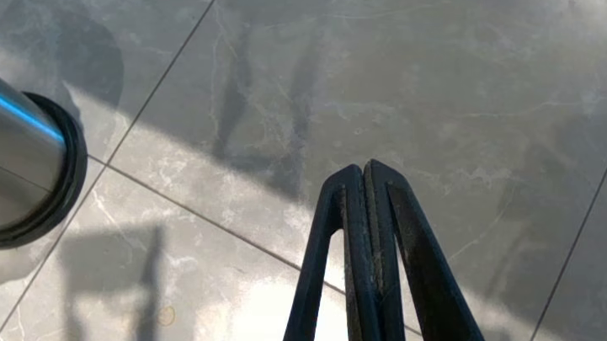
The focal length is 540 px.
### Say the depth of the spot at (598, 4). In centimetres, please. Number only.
73.0

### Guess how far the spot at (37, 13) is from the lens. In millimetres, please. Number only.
825

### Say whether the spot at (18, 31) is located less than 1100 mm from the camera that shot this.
yes

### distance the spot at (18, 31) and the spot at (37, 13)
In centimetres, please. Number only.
3.9

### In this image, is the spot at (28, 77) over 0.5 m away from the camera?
yes

